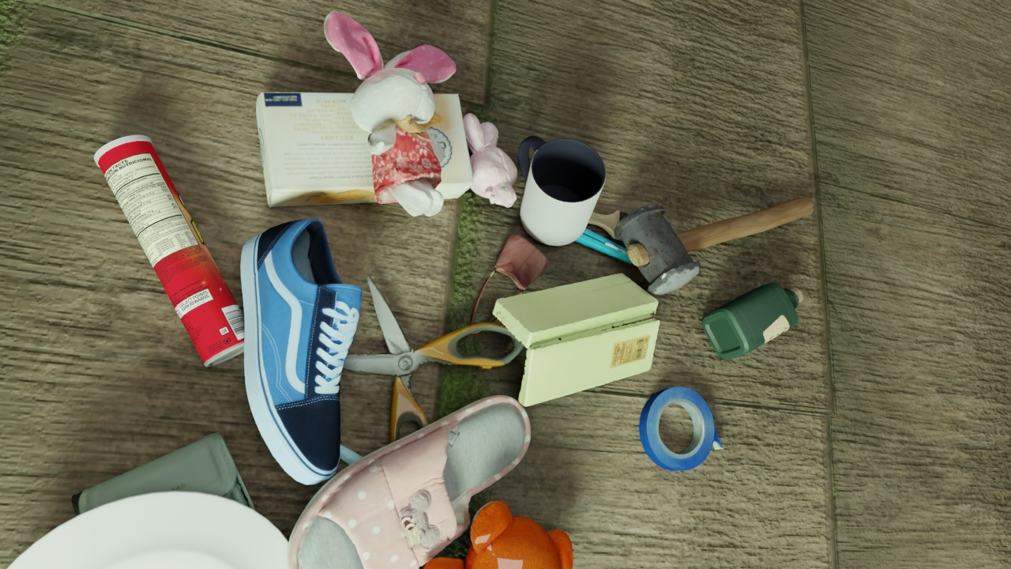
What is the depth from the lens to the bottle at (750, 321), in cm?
88.0
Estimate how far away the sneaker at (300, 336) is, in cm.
64.9
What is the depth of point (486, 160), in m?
0.780
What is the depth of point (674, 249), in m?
0.863
